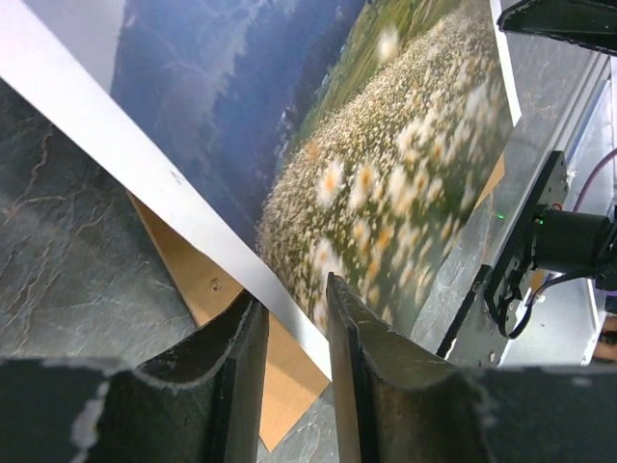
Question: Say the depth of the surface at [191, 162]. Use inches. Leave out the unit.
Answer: 5.8

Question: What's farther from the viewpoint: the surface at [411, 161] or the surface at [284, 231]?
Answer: surface at [411, 161]

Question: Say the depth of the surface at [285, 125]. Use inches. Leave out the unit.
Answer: 6.8

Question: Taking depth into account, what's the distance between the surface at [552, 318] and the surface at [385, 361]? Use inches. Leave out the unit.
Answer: 23.1

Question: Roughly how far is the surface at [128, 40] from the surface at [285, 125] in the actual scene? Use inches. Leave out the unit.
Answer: 2.7

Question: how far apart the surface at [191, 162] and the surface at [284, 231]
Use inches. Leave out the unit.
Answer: 2.2

